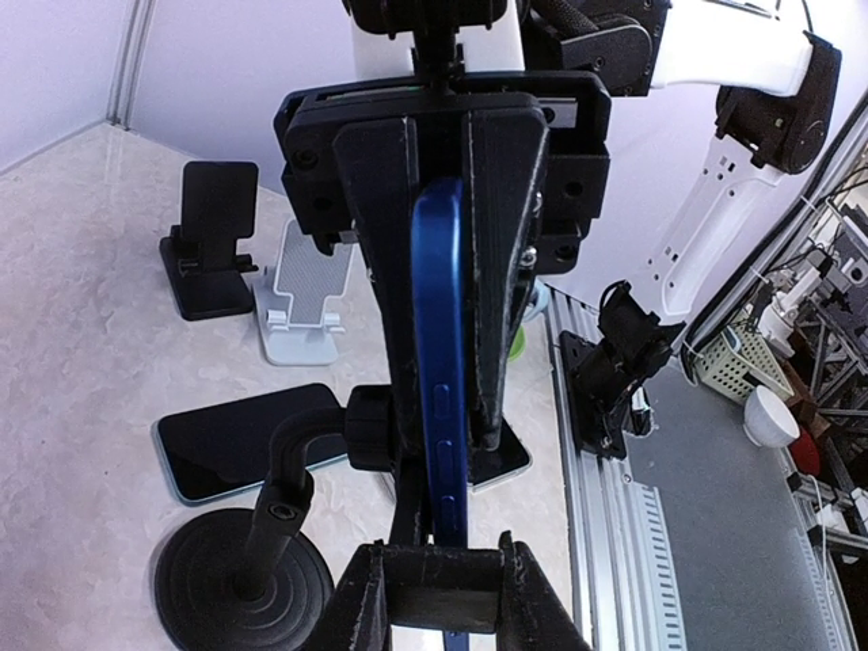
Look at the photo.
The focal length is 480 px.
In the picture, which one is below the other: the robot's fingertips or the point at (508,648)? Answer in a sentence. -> In the picture, the point at (508,648) is below the robot's fingertips.
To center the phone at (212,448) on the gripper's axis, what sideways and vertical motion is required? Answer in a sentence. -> It's 6.2 inches left and 4.8 inches down in the gripper's frame.
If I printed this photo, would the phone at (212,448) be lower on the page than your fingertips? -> No.
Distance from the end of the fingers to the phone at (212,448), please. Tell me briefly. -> Distance from the fingertips to the phone at (212,448): 10.4 inches.
